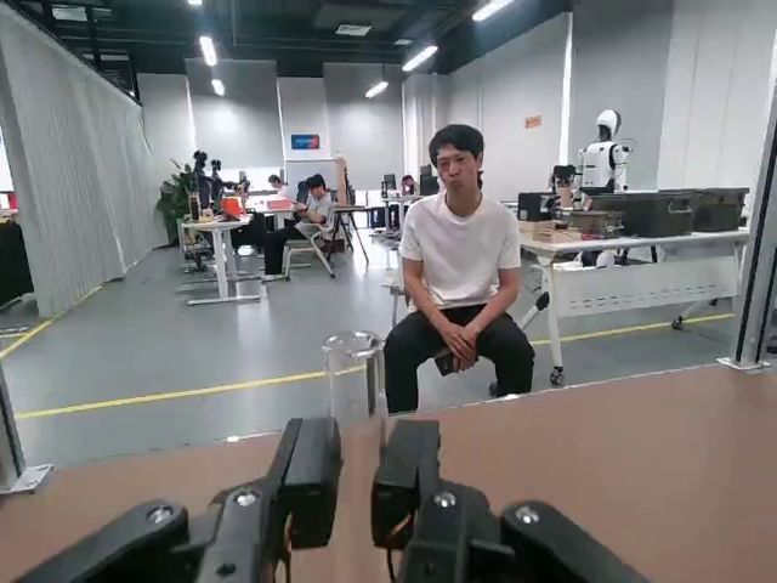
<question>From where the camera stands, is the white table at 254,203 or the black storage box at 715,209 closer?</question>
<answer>black storage box</answer>
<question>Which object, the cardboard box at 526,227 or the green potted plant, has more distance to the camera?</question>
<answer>green potted plant</answer>
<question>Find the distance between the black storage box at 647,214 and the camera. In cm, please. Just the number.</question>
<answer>245.9</answer>
